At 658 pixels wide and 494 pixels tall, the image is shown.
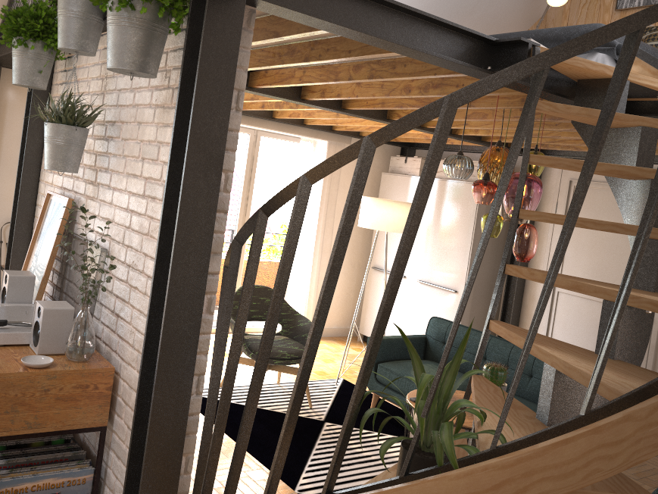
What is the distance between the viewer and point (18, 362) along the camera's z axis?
2.52m

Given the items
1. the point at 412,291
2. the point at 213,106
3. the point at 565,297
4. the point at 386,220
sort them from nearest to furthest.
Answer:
the point at 213,106, the point at 386,220, the point at 565,297, the point at 412,291

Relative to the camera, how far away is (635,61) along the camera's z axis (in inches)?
136

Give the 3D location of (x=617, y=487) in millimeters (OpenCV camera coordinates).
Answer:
(751, 624, 1799)

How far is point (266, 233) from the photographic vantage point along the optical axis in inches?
296

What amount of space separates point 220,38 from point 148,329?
983 millimetres

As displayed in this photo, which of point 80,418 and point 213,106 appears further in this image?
point 80,418

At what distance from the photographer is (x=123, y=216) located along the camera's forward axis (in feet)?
9.07

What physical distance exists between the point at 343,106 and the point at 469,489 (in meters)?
3.84

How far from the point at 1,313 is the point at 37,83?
130 cm

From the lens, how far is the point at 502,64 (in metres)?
2.87

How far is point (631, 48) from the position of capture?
1.69 meters

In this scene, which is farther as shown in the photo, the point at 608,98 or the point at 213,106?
the point at 213,106

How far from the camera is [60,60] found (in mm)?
3414

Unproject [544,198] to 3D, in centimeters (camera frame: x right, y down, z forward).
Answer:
(215, -48, 670)

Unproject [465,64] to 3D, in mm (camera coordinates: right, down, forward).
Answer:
(566, -759, 2747)

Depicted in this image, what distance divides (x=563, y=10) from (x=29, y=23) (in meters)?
5.15

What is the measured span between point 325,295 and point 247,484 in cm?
239

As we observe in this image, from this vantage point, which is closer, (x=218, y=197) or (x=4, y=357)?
(x=218, y=197)

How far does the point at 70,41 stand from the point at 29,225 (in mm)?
1515

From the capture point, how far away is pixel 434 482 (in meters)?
1.77

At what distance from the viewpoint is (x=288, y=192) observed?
211 cm

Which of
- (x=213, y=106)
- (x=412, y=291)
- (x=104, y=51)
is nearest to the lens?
(x=213, y=106)
